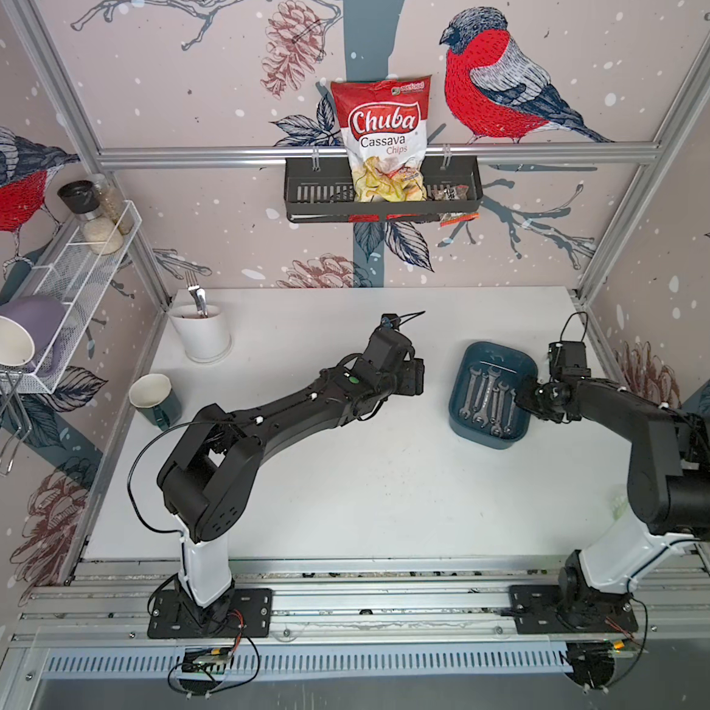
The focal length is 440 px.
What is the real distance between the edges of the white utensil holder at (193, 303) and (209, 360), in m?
0.142
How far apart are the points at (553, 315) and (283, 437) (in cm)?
91.9
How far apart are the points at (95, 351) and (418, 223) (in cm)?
82.1
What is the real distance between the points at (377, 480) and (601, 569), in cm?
41.4
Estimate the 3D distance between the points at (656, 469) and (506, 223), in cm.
78.5
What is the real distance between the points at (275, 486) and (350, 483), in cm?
15.2
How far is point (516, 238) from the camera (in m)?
1.183
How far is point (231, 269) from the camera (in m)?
1.231
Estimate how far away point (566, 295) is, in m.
1.242
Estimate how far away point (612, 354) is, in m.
1.156
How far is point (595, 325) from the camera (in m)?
1.225
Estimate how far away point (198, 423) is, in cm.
50.4
